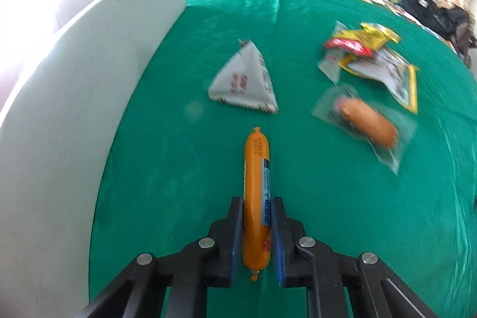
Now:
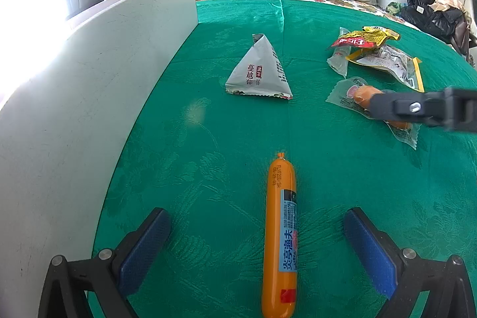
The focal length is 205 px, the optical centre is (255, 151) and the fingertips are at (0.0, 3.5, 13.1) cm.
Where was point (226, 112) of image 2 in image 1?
[208, 122]
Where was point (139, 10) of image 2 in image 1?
[124, 4]
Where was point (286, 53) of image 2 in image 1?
[275, 51]
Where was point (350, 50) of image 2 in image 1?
[345, 53]
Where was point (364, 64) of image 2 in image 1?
[357, 71]
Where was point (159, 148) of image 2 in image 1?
[141, 161]
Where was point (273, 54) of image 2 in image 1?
[260, 61]
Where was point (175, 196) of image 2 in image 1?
[160, 214]
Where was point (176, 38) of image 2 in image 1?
[160, 30]
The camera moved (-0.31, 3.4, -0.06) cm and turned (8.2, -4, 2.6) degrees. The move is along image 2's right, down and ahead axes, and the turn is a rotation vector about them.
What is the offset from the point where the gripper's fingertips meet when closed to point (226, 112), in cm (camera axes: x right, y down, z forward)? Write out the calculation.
Same point in image 1: (208, 122)
Lens distortion: small
With the camera's turn undone = (208, 122) rotated by (-8.2, 4, -2.6) degrees = (223, 154)
Disparity in y = 154 - 112 = 42 px
Pixels from centre = 154 - 151 = 3 px
Depth = (focal length · move down - pixels from centre · move ahead) / disparity = (205 · 3.4 - 3 · (-0.06)) / 42 = (697 - (-0.18)) / 42 = 697.18 / 42 = 16.6 cm
Right of the camera = (x - centre x) · depth / focal length = (226 - 255) · 16.6 / 205 = -2.3 cm
Down from the camera = (y - centre y) · depth / focal length = (112 - 151) · 16.6 / 205 = -3.2 cm
Offset = (right, down, depth) - fingertips = (-2.3, -3.2, 16.6) - (0.0, 3.5, 13.1) = (-2.3, -6.7, 3.5) cm
Would closing now pinch that exact spot? no
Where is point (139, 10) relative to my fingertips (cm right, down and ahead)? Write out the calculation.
Same point in image 1: (124, 4)
Lens distortion: too large to triangulate
Depth by eye ≈ 13.3 cm
Right of the camera ≈ -10.7 cm
Down from the camera ≈ -13.1 cm
Offset = (right, down, depth) - fingertips = (-10.7, -13.1, 13.3) - (0.0, 3.5, 13.1) = (-10.7, -16.6, 0.2) cm
Would closing now pinch that exact spot? no
